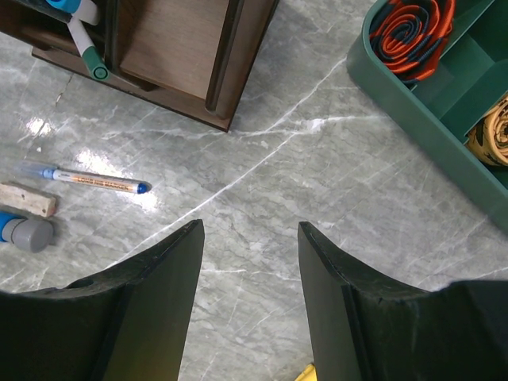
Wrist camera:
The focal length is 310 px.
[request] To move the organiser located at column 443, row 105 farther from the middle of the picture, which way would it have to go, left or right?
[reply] right
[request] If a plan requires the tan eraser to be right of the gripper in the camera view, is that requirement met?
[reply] no
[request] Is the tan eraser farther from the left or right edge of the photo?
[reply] right
